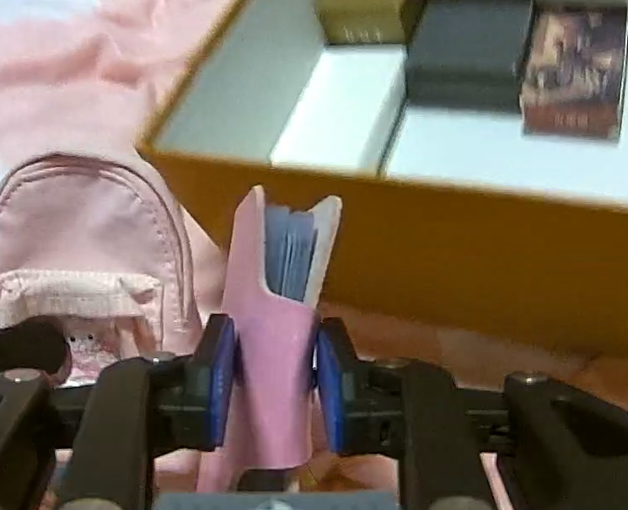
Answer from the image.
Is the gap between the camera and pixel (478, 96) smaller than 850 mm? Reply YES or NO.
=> YES
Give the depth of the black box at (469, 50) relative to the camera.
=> 34.8 cm
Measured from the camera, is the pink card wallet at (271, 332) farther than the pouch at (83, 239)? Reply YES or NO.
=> NO
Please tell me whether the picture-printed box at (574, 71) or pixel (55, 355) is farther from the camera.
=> the picture-printed box at (574, 71)
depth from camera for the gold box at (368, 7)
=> 36.3 cm
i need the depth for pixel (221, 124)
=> 32.7 cm
